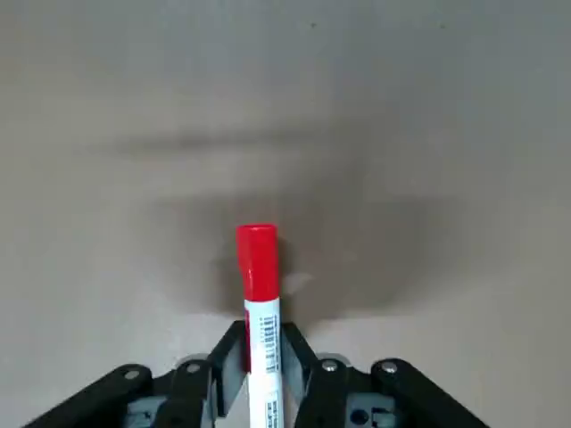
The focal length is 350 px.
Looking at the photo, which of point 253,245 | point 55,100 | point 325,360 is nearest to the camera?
point 325,360

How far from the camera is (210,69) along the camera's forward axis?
0.154m

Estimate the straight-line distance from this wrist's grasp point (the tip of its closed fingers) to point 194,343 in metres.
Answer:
0.036

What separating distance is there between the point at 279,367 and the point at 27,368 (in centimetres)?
12.7

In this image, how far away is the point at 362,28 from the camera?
14.9 centimetres

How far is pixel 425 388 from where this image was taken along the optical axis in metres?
0.093

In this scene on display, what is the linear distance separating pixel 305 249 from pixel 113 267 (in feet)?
0.299

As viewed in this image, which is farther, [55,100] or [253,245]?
[55,100]

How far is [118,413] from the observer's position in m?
0.092

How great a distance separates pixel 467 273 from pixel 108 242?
0.546 ft

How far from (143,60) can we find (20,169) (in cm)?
7.8

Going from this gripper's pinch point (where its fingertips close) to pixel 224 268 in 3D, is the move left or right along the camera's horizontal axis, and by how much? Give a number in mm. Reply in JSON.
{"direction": "left", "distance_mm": 20}

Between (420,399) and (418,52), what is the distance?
0.135 m

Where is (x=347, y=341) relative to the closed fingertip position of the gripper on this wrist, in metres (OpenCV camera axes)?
(0.037, 0.004, 0.005)

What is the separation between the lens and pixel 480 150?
0.151 metres

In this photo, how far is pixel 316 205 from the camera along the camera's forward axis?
15.6 centimetres

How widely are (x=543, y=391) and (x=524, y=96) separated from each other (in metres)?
0.133

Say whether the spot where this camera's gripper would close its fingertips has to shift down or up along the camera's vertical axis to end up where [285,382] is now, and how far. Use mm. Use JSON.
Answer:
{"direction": "down", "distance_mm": 22}

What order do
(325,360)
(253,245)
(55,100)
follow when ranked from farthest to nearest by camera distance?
(55,100)
(253,245)
(325,360)

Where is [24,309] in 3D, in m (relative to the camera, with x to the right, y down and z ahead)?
(-0.127, 0.046, 0.167)

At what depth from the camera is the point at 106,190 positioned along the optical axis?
0.525 ft

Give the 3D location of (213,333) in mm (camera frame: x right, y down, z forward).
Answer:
(-34, 55, 162)

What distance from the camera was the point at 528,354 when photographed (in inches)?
6.16

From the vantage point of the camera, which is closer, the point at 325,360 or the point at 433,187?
the point at 325,360

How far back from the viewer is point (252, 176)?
15.6 centimetres

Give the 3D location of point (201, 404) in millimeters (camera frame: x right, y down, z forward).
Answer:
(-21, 47, 85)

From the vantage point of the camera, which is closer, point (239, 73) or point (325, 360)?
point (325, 360)
